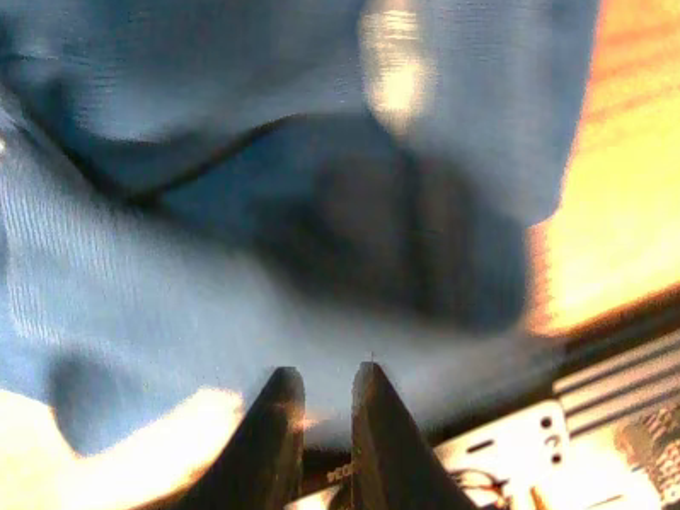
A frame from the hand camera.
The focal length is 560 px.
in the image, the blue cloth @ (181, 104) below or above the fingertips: Above.
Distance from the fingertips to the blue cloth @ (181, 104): 120 mm.
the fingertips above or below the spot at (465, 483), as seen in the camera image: Above.
